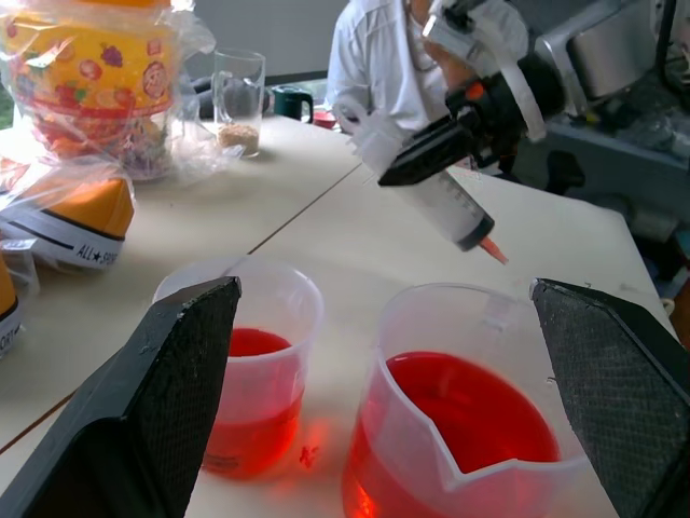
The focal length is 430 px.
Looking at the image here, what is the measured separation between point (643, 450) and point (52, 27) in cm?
47.2

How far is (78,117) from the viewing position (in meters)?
0.396

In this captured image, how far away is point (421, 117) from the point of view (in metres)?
0.992

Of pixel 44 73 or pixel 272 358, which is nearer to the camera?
pixel 272 358

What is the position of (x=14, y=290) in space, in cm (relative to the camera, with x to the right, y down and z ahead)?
(-20.1, 1.8, 25.4)

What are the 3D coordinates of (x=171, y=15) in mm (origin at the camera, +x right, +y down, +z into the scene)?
(-179, -254, 431)

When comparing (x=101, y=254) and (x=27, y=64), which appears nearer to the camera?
(x=101, y=254)

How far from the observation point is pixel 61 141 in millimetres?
410

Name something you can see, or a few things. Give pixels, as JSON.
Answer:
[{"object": "glass mug", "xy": [239, 97]}]

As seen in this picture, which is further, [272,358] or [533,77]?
[533,77]

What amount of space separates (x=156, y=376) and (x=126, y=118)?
0.432 metres

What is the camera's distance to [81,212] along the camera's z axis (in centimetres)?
29.2

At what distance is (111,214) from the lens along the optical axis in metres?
0.305

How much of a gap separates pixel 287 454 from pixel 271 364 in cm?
7.9

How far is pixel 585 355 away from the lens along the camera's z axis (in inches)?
3.05

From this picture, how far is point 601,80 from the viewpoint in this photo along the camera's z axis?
0.257 meters

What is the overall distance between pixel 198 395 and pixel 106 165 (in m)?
0.295

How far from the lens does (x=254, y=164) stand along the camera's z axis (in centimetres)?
56.3
